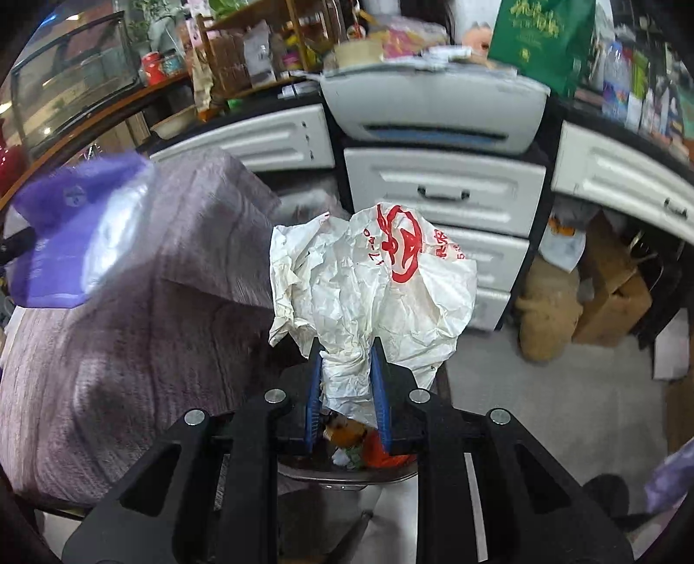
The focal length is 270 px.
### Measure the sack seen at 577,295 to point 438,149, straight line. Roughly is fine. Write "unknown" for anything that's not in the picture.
0.64 meters

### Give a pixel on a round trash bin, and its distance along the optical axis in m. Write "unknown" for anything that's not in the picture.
347,473, 0.20 meters

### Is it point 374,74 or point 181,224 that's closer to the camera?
point 181,224

